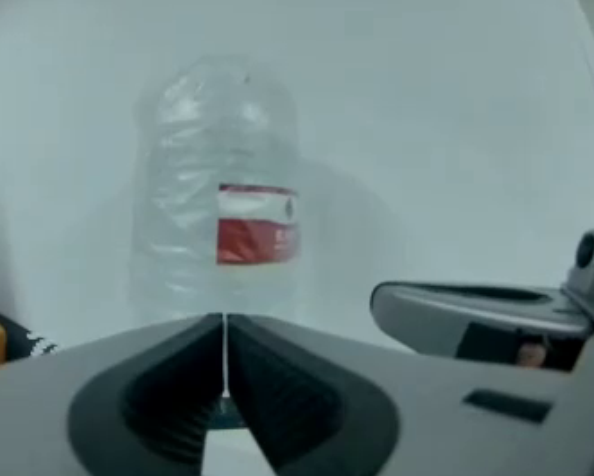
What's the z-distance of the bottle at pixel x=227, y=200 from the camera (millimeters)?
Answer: 316 millimeters.
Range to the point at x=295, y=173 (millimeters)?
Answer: 407 millimeters.
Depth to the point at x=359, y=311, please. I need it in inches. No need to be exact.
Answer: 24 inches.
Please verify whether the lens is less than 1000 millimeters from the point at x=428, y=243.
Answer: Yep.
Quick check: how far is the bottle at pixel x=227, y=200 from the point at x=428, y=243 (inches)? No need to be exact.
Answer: 18 inches.
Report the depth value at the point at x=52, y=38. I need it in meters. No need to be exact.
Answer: 0.58 meters.
